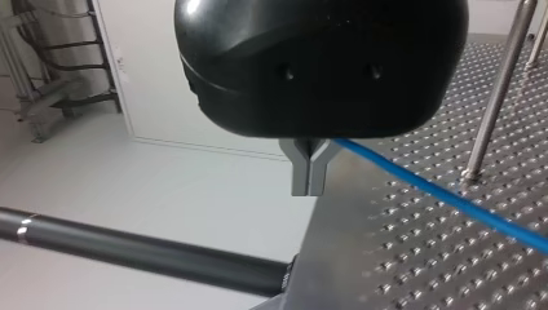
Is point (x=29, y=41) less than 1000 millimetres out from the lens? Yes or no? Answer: no
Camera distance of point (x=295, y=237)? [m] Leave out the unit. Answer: 1.250
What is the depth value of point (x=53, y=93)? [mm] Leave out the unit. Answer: 1769
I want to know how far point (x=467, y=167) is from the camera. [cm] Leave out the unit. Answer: 36.4
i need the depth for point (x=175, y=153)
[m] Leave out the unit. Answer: 1.660
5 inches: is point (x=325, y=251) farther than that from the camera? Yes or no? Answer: yes
